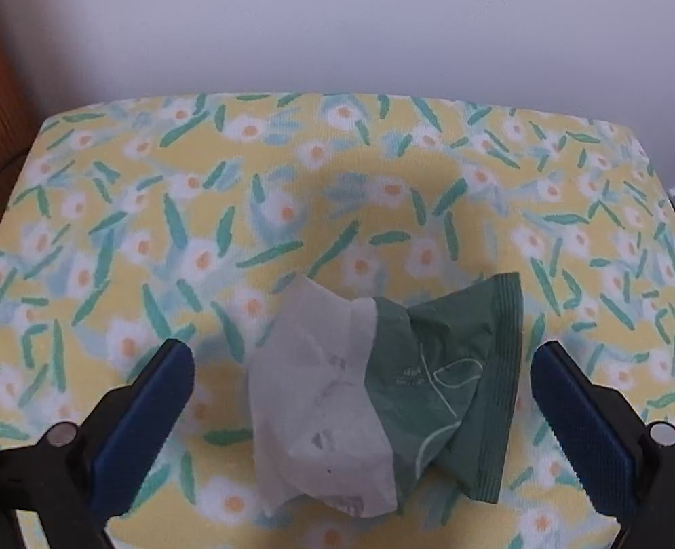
closer one? the point at (396, 454) / the point at (136, 294)
A. the point at (136, 294)
B. the point at (396, 454)
B.
Depth-wise, which is further back, the point at (639, 112) or the point at (386, 389)?
A. the point at (639, 112)
B. the point at (386, 389)
A.
Does the point at (606, 60) or the point at (441, 440) sit farther from the camera?
A. the point at (606, 60)
B. the point at (441, 440)
A.
